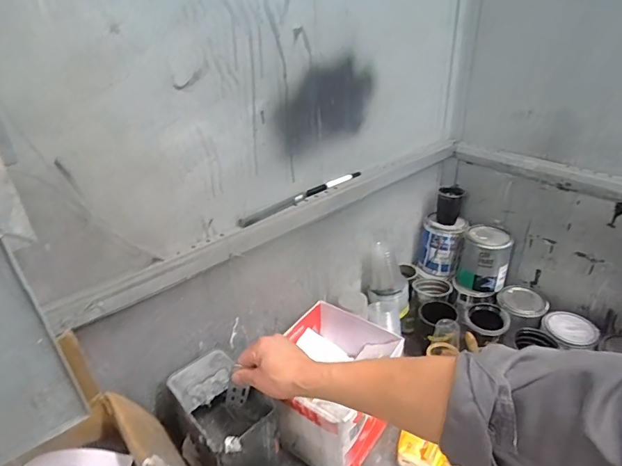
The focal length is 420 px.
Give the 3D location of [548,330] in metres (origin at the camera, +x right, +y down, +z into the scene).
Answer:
(0.519, 0.214, 0.914)

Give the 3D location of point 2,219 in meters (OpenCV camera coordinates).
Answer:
(-0.305, -0.013, 0.414)

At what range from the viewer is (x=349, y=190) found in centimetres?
84.3

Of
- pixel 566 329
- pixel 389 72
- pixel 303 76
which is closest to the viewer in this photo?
pixel 303 76

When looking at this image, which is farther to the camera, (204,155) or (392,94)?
(392,94)

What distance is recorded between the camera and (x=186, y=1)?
531 millimetres

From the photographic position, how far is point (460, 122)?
3.642 feet

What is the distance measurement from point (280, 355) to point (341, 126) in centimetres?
45.6

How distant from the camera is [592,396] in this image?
285 mm

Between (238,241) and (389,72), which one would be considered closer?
(238,241)

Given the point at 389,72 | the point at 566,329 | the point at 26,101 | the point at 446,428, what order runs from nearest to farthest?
the point at 446,428 → the point at 26,101 → the point at 566,329 → the point at 389,72

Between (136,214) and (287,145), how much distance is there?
0.930ft

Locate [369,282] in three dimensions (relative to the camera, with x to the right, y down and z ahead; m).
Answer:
(0.141, 0.119, 1.000)

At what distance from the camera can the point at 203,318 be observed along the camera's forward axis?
72.3 cm

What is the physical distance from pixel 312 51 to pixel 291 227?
0.973 ft

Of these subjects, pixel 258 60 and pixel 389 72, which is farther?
pixel 389 72

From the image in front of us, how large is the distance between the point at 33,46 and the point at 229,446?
527mm

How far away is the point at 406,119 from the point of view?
4.215ft

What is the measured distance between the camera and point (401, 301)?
99.3 cm

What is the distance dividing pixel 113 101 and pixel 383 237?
2.161 ft

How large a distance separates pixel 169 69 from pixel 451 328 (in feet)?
2.40

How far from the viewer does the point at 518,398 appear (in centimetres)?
33.2

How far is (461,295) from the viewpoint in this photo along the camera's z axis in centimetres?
103.7
